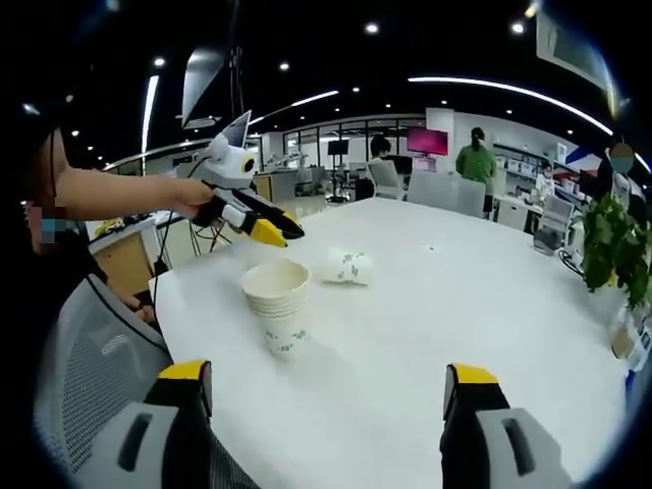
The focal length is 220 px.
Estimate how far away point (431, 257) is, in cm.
49.1
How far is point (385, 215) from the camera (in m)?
0.848
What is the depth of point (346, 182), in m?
4.828
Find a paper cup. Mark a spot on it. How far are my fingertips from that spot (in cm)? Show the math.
Where the fingertips would meet: at (344, 349), depth: about 12.8 cm
Paper cup: at (344, 267), depth: about 36.5 cm
Ahead = object depth - fingertip depth = 36.5 - 12.8 = 23.7 cm
Right of the fingertips: about 2.0 cm
Down from the fingertips: about -4.6 cm
Distance = sqrt(ahead^2 + right^2 + down^2) = sqrt(23.7^2 + 2.0^2 + (-4.6)^2) = 24.2 cm
